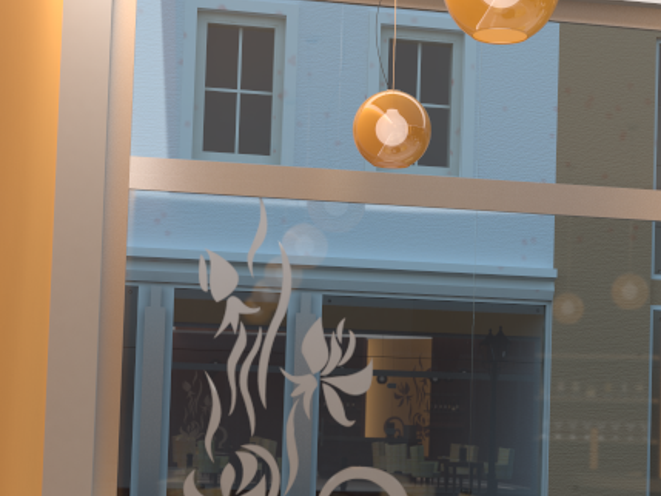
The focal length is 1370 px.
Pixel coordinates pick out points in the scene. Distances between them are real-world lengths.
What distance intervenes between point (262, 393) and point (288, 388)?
4.6 inches

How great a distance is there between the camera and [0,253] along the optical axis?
4.26 metres

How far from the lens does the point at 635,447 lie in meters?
6.16

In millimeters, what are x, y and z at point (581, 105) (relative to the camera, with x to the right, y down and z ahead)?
(1164, -660, 6325)

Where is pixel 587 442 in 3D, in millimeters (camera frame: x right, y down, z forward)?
(1175, 890, 6137)

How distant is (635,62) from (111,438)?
2938 mm

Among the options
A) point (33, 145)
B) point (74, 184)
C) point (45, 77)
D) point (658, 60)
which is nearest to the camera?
point (33, 145)

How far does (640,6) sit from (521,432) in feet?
6.79

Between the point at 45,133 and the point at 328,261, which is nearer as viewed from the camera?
the point at 45,133

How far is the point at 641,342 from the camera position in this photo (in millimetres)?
6223

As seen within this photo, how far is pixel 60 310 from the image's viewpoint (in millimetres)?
5871

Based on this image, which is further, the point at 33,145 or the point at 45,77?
the point at 45,77

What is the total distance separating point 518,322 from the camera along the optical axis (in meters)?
6.17

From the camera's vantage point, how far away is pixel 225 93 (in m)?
6.15

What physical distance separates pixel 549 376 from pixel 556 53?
1497mm

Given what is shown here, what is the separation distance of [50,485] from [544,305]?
7.56ft

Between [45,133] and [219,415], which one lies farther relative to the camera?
[219,415]

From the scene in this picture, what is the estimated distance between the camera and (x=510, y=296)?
6180 millimetres

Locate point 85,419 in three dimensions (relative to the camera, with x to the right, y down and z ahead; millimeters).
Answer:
(-1026, 726, 5827)

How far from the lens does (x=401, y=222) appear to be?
6.17 m

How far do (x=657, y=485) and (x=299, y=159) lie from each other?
7.25ft

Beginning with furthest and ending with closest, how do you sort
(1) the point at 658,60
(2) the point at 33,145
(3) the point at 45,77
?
(1) the point at 658,60 > (3) the point at 45,77 > (2) the point at 33,145

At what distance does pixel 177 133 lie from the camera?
20.0 feet
